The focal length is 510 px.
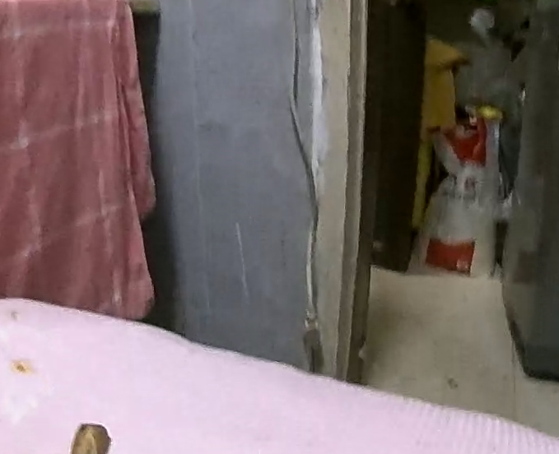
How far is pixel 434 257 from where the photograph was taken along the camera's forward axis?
59.42 inches

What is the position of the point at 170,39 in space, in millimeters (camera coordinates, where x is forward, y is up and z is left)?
(632, 256, 140)

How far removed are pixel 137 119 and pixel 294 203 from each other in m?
0.226

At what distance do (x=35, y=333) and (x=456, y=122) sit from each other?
1.407 meters

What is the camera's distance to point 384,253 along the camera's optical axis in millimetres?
1524

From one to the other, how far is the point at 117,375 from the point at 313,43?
1.530 feet

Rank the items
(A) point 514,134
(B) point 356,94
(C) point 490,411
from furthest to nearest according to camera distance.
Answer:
(A) point 514,134 > (C) point 490,411 > (B) point 356,94

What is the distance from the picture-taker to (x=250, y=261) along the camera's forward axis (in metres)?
0.707

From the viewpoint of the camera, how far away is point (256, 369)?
266mm

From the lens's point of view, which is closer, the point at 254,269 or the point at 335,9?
the point at 335,9

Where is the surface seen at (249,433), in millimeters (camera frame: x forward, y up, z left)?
(213, -92, 14)

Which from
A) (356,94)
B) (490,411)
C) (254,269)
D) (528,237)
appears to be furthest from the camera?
(528,237)

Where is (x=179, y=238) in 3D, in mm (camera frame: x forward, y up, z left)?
(731, -14, 144)

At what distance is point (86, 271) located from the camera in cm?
54.1

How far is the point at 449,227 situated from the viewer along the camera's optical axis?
1.469 meters

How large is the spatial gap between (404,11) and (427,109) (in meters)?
0.309

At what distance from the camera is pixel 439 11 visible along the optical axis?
1.430 meters

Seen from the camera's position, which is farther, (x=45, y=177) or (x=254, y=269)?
(x=254, y=269)

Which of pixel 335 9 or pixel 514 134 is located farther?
pixel 514 134

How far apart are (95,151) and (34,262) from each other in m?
0.140

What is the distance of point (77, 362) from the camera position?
262 millimetres

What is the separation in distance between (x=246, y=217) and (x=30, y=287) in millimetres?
310

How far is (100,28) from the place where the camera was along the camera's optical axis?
512 mm
